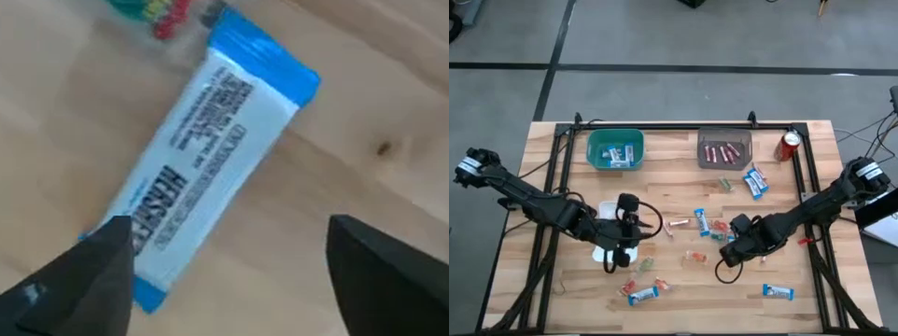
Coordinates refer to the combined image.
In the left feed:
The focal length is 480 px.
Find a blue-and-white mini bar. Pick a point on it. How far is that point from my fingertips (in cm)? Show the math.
Where the fingertips would meet: at (245, 240), depth ≈ 10.9 cm
Blue-and-white mini bar: at (204, 178), depth ≈ 14.0 cm
Ahead = object depth − fingertip depth = 14.0 − 10.9 = 3.1 cm
Right of the fingertips ≈ -0.9 cm
Down from the fingertips ≈ -1.3 cm
Distance = √(ahead² + right² + down²) = √(3.1² + (-0.9)² + (-1.3)²) = 3.5 cm
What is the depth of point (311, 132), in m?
0.143
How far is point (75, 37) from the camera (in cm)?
14.4
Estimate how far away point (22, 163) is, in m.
0.155
